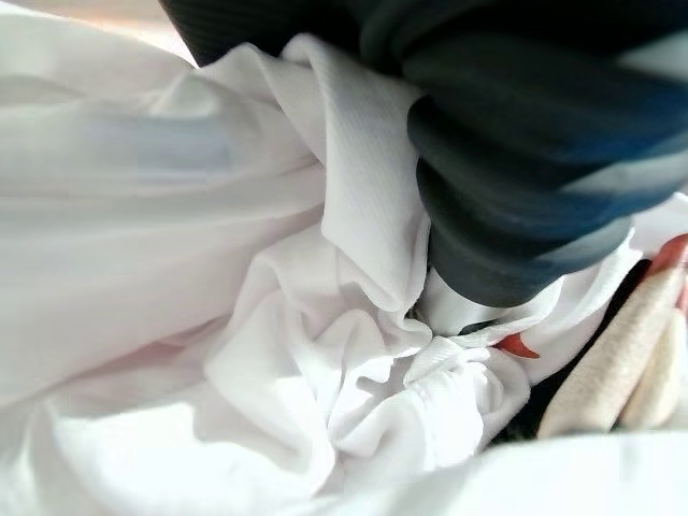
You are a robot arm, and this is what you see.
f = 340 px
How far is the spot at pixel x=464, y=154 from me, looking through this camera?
I'd estimate 0.065 m.
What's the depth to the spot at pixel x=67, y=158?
It's 0.091 m away.
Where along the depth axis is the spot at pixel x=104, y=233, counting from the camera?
I'd estimate 0.095 m.
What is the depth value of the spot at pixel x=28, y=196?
0.091 m or so.
